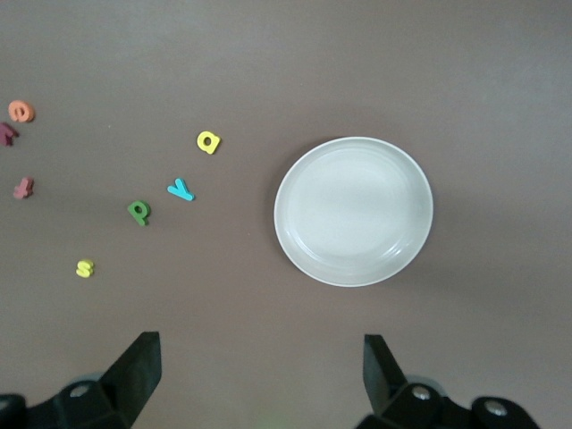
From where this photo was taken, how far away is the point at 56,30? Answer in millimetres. 411 mm
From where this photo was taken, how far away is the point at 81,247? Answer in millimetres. 498 mm
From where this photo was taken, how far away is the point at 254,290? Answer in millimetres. 505 mm
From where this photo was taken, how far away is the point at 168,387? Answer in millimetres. 569 mm
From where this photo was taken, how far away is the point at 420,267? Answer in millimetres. 481 mm
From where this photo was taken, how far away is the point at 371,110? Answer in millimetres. 421 mm
